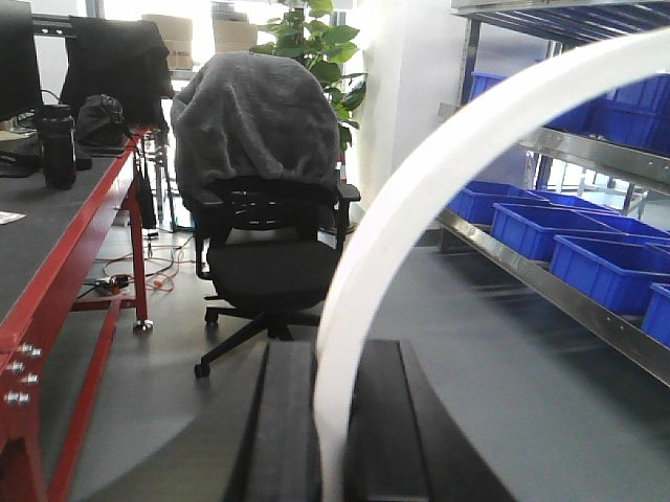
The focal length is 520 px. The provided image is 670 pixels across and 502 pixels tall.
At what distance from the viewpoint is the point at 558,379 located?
206.3cm

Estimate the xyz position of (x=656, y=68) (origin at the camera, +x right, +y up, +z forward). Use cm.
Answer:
(5.6, 2.7, 8.7)

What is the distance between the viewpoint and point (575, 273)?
78.27 inches

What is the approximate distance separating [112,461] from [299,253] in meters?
0.92

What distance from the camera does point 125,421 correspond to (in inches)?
67.81

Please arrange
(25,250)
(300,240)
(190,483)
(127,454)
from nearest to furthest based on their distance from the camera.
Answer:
(190,483), (25,250), (127,454), (300,240)

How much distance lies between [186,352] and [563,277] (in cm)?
154.2

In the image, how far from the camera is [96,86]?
252.7 cm

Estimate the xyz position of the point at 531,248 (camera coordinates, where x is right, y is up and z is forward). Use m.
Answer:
(0.915, -0.090, 2.282)

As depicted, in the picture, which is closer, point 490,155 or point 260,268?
point 490,155

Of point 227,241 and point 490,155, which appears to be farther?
point 227,241

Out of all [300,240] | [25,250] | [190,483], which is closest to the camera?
[190,483]

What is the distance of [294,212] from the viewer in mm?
2010

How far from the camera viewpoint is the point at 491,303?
2641 mm

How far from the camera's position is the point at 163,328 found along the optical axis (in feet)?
7.47

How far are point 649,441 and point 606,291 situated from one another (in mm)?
516

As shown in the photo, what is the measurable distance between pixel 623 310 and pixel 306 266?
3.649 feet

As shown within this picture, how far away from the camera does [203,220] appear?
1863mm

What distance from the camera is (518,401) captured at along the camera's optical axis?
6.291 ft

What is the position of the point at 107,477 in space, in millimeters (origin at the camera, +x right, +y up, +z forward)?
(-619, -718, 1496)

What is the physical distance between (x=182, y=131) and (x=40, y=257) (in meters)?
1.02

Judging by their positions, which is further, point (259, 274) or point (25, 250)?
point (259, 274)
